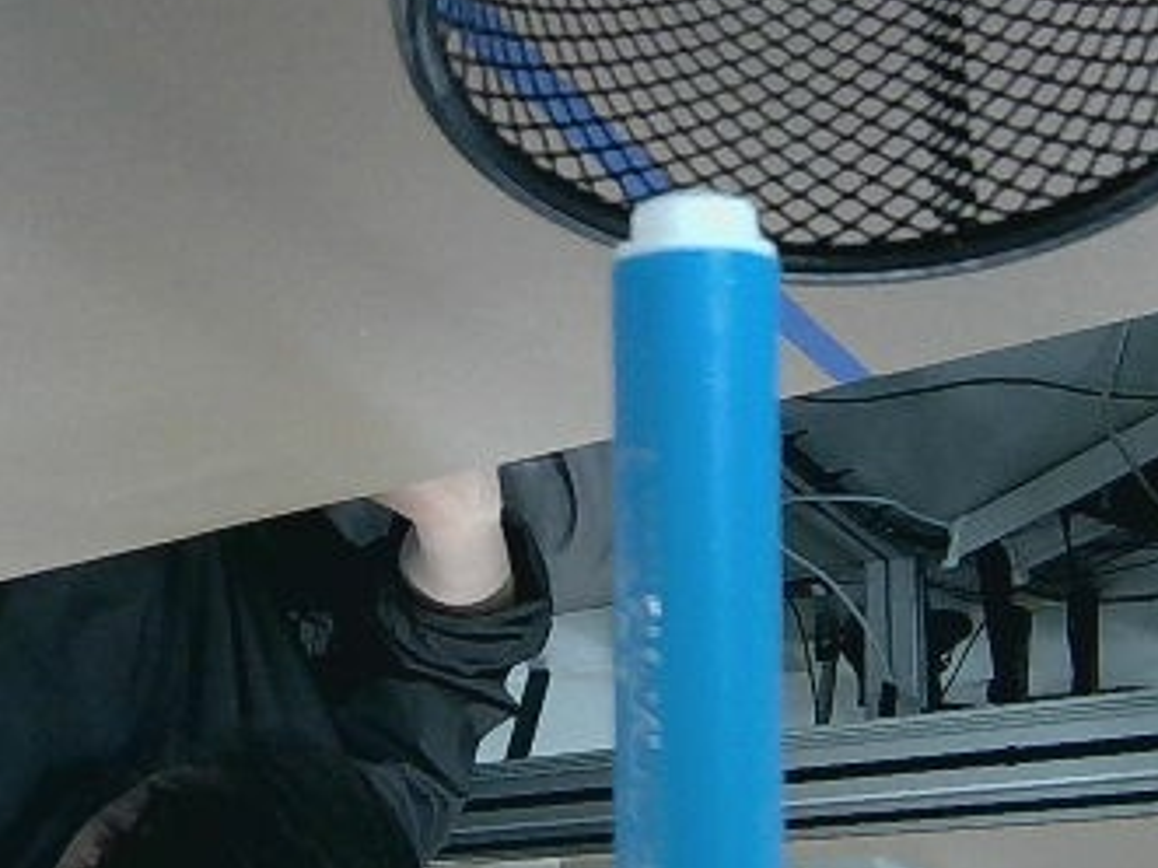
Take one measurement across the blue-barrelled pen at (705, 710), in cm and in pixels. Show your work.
Actual size ≈ 1.3 cm
Endpoints: (616, 711), (780, 710)
Size in pixels = √((780 - 616)² + (711 - 710)²) = 164 px
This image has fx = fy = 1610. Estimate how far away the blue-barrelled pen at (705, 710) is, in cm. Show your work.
Depth = focal length · actual size / size in pixels = 1610 · 1.3 / 164 = 12.8 cm
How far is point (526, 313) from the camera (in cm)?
40.5
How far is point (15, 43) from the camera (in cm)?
32.4
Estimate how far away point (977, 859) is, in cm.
105.9
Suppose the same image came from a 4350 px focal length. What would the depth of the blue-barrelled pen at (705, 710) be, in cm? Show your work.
Depth = focal length · actual size / size in pixels = 4350 · 1.3 / 164 = 34.5 cm
